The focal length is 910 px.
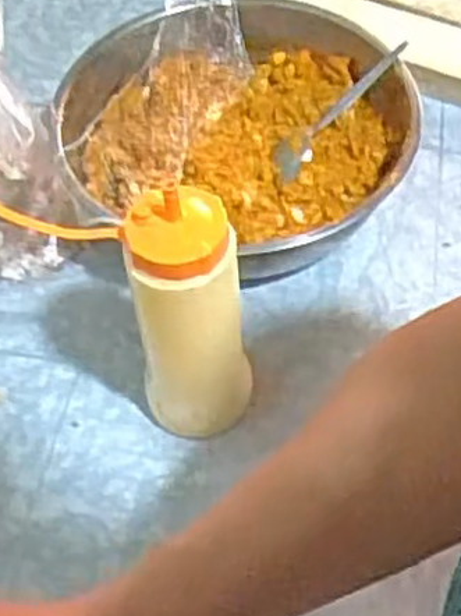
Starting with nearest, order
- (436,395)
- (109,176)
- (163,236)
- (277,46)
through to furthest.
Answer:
1. (436,395)
2. (163,236)
3. (109,176)
4. (277,46)

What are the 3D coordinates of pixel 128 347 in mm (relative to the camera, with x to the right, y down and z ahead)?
(-81, 31, 735)

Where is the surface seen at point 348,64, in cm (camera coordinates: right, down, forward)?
(10.4, -21.4, 78.0)

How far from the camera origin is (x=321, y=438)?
40.1cm

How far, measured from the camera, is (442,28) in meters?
0.871

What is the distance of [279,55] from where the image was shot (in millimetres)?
809

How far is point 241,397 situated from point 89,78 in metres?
0.314

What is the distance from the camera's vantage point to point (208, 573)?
40.0 cm

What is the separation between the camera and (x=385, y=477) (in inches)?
15.58

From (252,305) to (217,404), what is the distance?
106 mm

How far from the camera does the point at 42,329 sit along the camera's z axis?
71.9 centimetres

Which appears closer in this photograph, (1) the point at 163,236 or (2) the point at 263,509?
(2) the point at 263,509

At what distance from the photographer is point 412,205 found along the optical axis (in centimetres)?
77.3

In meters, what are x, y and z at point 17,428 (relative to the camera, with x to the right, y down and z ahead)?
(-0.152, 0.085, 0.669)

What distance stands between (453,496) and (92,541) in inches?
11.63

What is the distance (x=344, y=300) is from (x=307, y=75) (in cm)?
22.4

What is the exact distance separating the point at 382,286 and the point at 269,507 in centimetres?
35.8

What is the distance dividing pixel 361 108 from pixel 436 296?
176 millimetres

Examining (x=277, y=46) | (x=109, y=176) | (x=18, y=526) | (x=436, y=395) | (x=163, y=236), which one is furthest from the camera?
(x=277, y=46)

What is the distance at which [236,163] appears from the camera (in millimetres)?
734

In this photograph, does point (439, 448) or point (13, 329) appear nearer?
point (439, 448)

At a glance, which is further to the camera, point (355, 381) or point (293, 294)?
point (293, 294)

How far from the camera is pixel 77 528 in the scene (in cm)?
62.1
